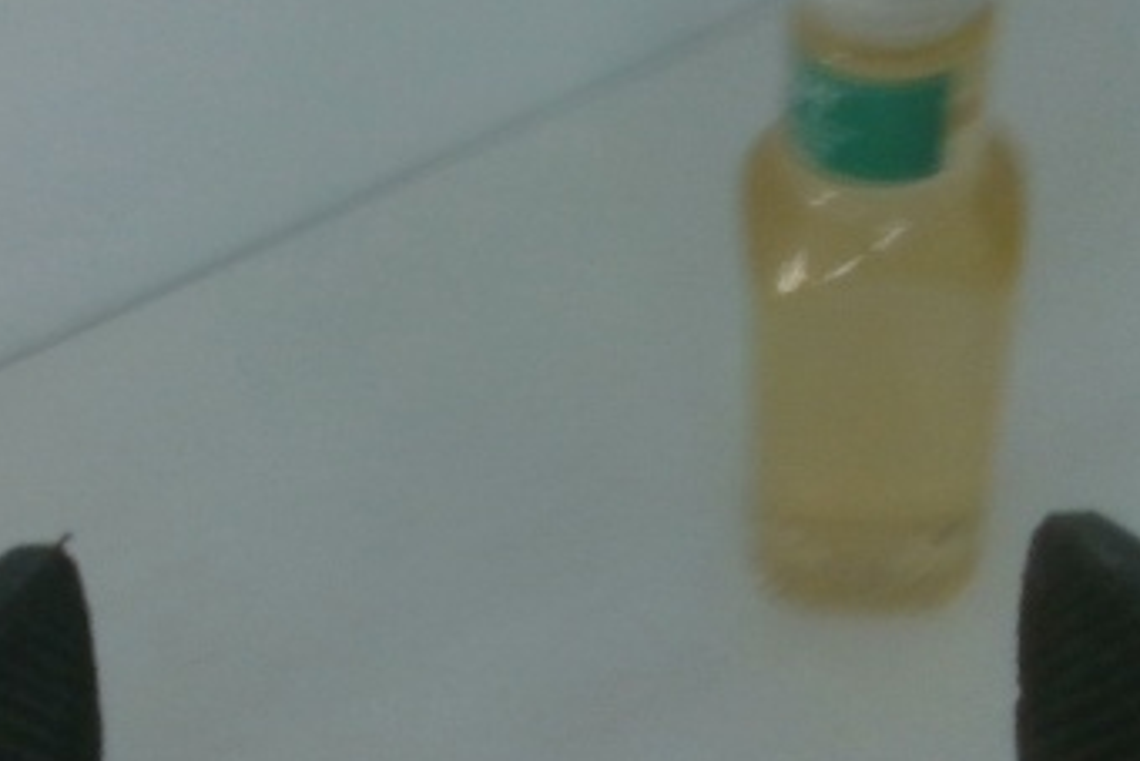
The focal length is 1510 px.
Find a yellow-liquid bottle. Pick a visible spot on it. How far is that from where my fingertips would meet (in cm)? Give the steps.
Where the fingertips would meet: at (574, 624), depth: about 11.9 cm
Yellow-liquid bottle: at (880, 269), depth: about 32.6 cm
Forward = object depth - fingertip depth = 32.6 - 11.9 = 20.7 cm
Right of the fingertips: about 7.2 cm
Down from the fingertips: about -2.7 cm
Distance = sqrt(forward^2 + right^2 + down^2) = sqrt(20.7^2 + 7.2^2 + (-2.7)^2) = 22.1 cm
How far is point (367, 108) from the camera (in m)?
0.53
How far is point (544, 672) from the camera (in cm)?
40.5
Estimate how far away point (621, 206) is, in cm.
53.5
